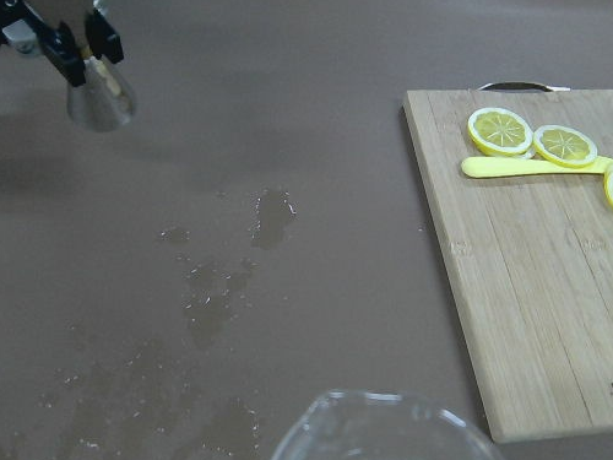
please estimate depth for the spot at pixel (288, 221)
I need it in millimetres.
464 mm.
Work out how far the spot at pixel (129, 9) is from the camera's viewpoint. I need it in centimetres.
61.9 cm.
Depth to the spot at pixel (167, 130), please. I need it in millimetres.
516 mm.
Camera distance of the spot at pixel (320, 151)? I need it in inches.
20.2 in.
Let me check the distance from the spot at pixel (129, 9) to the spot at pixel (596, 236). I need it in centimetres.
51.4 cm.
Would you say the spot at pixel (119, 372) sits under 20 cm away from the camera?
No.
